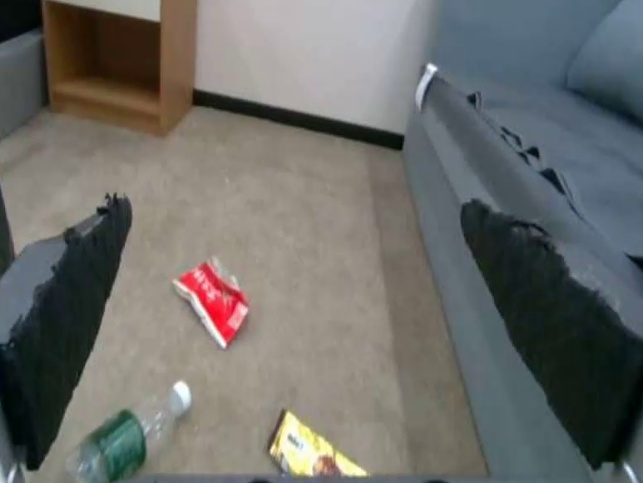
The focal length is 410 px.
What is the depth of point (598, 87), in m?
1.05
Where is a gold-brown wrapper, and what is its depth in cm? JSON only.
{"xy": [314, 446], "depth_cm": 56.1}
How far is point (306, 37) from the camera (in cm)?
148.1
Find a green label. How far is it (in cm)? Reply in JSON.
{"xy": [124, 438], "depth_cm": 48.3}
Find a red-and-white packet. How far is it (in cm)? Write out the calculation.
Position in the image: (214, 301)
Edges: (193, 268), (240, 329)
Apparent size = √((240 - 193)² + (329 - 268)²) = 77 px
Physical size ≈ 15.3 cm
Distance from the camera = focal length · physical size / apparent size = 410 · 15.3 / 77 = 81.5 cm
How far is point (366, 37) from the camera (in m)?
1.45
